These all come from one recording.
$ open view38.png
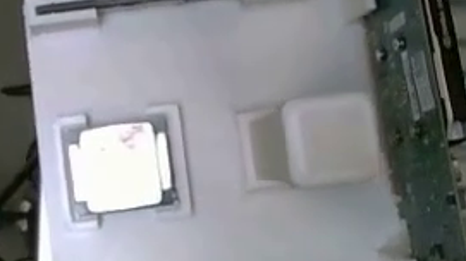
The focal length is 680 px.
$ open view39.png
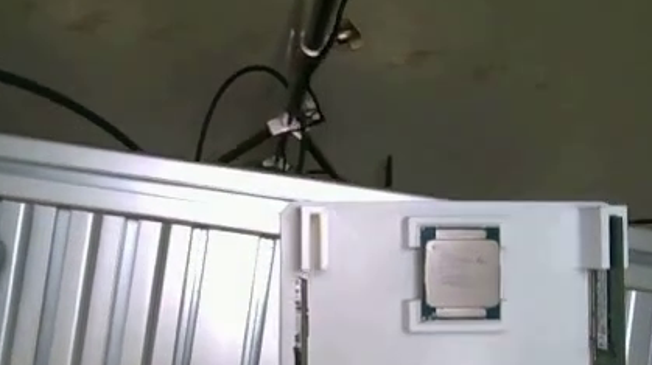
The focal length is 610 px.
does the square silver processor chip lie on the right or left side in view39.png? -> right
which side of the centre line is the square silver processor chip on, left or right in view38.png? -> left
